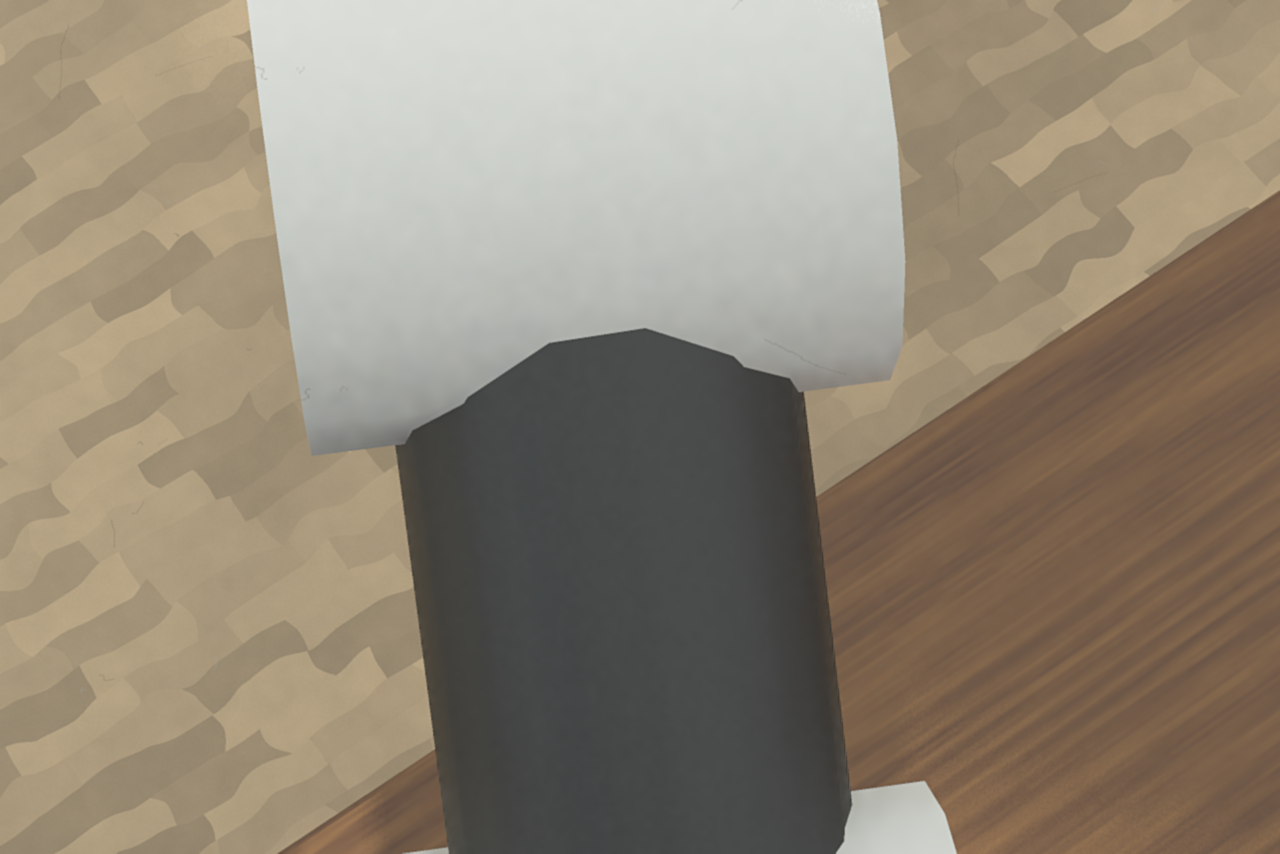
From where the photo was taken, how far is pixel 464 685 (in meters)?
0.53

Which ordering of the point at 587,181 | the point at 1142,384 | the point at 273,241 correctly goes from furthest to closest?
the point at 273,241
the point at 1142,384
the point at 587,181

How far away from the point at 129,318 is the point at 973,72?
42.3 cm

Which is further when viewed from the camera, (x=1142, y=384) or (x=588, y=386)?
(x=1142, y=384)

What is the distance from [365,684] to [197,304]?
0.699 ft

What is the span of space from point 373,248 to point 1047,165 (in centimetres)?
126.6

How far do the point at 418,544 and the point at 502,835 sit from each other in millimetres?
45

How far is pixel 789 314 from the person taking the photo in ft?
1.70

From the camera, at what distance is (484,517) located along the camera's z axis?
0.52 metres

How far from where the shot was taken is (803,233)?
51.0cm

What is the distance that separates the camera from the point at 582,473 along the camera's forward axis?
51.8cm

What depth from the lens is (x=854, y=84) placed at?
0.51m

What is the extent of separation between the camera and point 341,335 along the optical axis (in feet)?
1.67

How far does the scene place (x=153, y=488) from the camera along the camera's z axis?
5.451ft

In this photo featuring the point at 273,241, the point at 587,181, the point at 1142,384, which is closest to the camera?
the point at 587,181

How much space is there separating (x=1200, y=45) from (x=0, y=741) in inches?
26.19

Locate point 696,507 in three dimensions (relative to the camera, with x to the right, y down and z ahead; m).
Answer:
(0.008, 0.012, 0.522)

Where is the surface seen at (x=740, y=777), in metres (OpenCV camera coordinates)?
(0.015, 0.051, 0.527)

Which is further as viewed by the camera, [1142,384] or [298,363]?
[1142,384]

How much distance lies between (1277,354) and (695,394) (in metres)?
0.33

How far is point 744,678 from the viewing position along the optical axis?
1.729 ft

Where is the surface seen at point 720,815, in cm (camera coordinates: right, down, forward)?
(1.2, 5.6, 52.6)
